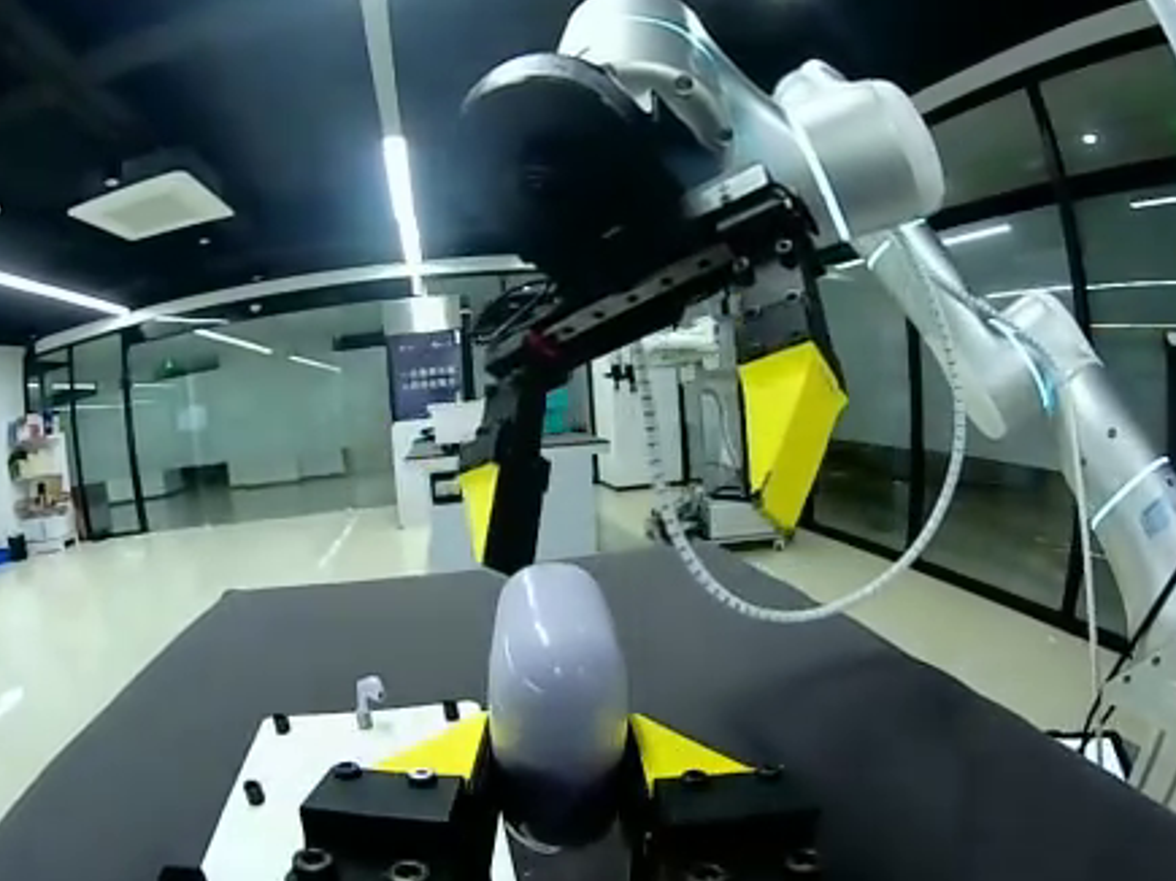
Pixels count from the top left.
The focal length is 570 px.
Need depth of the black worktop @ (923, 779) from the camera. 24.4cm or so.
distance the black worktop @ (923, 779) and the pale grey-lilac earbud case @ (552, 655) They're about 27.6cm apart.
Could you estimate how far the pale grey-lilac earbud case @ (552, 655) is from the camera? About 9.2cm from the camera.
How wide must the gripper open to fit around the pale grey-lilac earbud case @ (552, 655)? Somewhere near 2.5cm.
